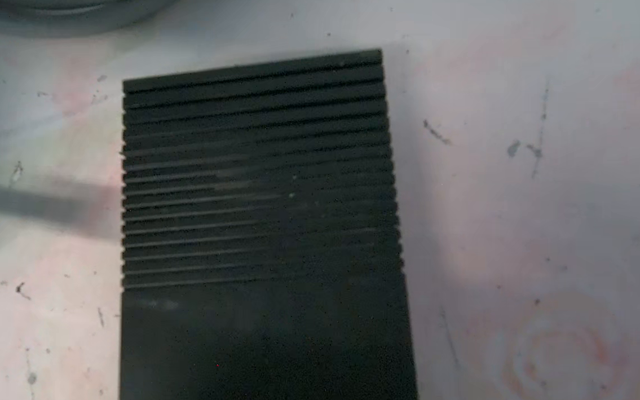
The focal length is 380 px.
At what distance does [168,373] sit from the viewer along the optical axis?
0.255 feet

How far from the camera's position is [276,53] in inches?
5.13

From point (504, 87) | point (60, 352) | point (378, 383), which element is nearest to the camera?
point (378, 383)

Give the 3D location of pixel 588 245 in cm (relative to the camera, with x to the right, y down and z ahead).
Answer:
(7.3, 1.2, 11.3)

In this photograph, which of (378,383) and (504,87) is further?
(504,87)

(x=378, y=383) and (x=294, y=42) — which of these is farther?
(x=294, y=42)

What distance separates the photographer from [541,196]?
0.384ft

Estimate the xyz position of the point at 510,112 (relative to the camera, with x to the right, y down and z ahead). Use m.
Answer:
(0.056, -0.023, 0.124)

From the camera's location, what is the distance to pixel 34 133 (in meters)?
0.122

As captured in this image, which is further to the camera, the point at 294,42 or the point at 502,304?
the point at 294,42

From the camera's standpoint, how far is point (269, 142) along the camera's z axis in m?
0.094

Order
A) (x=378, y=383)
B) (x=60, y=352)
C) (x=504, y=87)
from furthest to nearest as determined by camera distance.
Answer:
1. (x=504, y=87)
2. (x=60, y=352)
3. (x=378, y=383)

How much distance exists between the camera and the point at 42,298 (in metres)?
0.107

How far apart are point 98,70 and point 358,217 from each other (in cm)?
10.4

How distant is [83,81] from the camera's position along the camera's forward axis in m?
0.127

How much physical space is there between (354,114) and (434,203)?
3.8 centimetres

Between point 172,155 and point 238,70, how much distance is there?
0.026 metres

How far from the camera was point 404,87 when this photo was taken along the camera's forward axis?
127 mm

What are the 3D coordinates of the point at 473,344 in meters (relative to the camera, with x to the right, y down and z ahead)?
(0.041, 0.037, 0.105)

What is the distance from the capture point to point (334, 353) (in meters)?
0.080

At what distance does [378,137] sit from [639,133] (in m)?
0.082

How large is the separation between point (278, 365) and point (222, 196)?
0.126ft

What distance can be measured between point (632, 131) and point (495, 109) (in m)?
0.037
